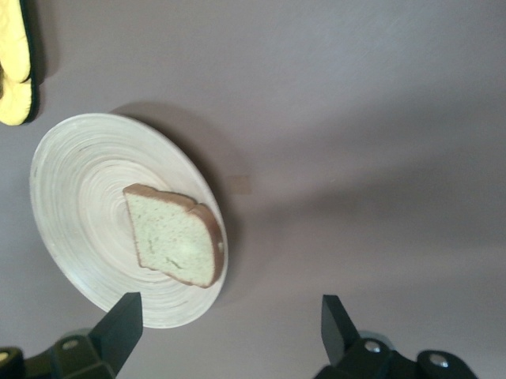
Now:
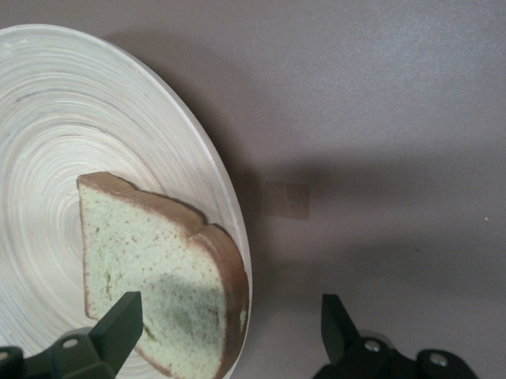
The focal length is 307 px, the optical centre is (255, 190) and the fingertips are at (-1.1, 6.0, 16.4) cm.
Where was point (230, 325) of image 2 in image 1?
[215, 250]
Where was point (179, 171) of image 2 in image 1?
[178, 178]
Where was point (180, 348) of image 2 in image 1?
[194, 268]
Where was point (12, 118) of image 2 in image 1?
[77, 160]
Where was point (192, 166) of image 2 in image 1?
[184, 175]
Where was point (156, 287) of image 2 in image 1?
[177, 240]
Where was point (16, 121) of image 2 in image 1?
[79, 161]
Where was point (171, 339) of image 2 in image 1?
[189, 265]
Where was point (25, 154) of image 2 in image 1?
[87, 179]
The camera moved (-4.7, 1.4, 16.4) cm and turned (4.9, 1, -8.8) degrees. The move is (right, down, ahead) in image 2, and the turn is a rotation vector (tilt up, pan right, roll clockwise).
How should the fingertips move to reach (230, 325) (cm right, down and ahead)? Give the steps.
Same point in image 1: (215, 250)
Lens distortion: small
Corrected for the turn = (215, 250) rotated by (-4.9, -1, 8.8) degrees = (198, 270)
Shift in y = 270 − 325 = -55 px
Pixels from centre = 270 − 190 = 80 px
Depth = (focal length × move down − pixels from centre × move ahead) ÷ shift = (307 × 1.4 − 80 × 16.4) ÷ (-55) = (429.8 − 1312) ÷ (-55) = -882.2 ÷ (-55) = 16.0 cm
Right of the camera = (x − centre x) × depth ÷ focal length = (230 − 255) × 16.0 ÷ 307 = -1.3 cm
Down from the camera = (y − centre y) × depth ÷ focal length = (325 − 190) × 16.0 ÷ 307 = 7.0 cm
Offset = (right, down, depth) − fingertips = (-1.3, 7.0, 16.0) − (-1.1, 6.0, 16.4) = (-0.2, 1.0, -0.4) cm
If I closed now, would that point be between the fingertips? maybe
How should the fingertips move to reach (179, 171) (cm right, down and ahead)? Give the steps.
Same point in image 1: (178, 178)
Lens distortion: small
Corrected for the turn = (178, 178) rotated by (-4.9, -1, 8.8) degrees = (173, 192)
Shift in y = 192 − 171 = 21 px
Pixels from centre = 192 − 190 = 2 px
Depth = (focal length × move down − pixels from centre × move ahead) ÷ shift = (307 × 1.4 − 2 × 16.4) ÷ 21 = (429.8 − 32.8) ÷ 21 = 397 ÷ 21 = 18.9 cm
Right of the camera = (x − centre x) × depth ÷ focal length = (179 − 255) × 18.9 ÷ 307 = -4.7 cm
Down from the camera = (y − centre y) × depth ÷ focal length = (171 − 190) × 18.9 ÷ 307 = -1.2 cm
Offset = (right, down, depth) − fingertips = (-4.7, -1.2, 18.9) − (-1.1, 6.0, 16.4) = (-3.6, -7.2, 2.5) cm
If I closed now, would that point be between the fingertips? no
